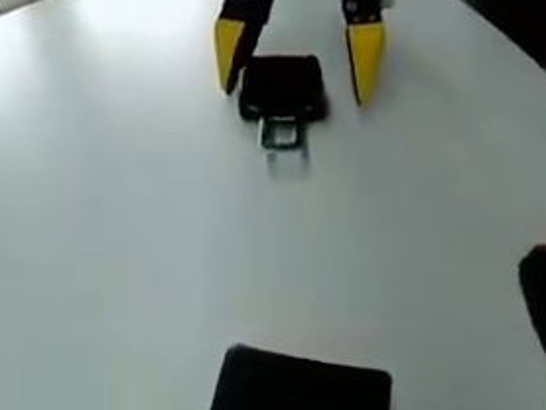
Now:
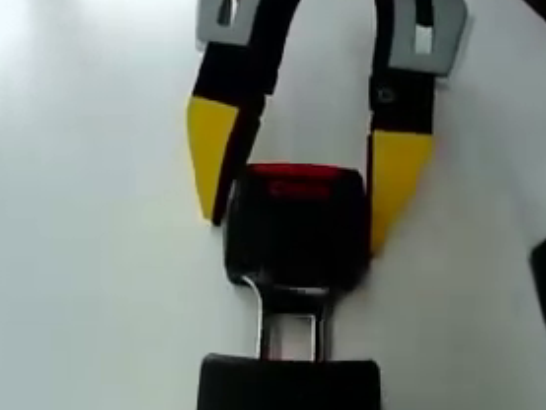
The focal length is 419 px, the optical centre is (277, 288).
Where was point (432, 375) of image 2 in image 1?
[427, 379]
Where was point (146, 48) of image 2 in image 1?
[152, 82]
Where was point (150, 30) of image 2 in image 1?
[155, 66]
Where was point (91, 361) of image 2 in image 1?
[93, 366]
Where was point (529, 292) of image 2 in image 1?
[519, 301]
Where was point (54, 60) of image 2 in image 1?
[63, 90]
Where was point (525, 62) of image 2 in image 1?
[510, 93]
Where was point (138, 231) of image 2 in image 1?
[143, 246]
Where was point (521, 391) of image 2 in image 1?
[516, 393]
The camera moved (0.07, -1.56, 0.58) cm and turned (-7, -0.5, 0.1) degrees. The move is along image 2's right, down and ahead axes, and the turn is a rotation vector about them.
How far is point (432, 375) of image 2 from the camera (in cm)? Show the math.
Match in image 1: (427, 379)
Lens distortion: too large to triangulate
Depth by eye ~ 13.9 cm
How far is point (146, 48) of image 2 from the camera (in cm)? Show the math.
Match in image 1: (152, 82)
Lens distortion: too large to triangulate
Depth by eye ~ 22.9 cm
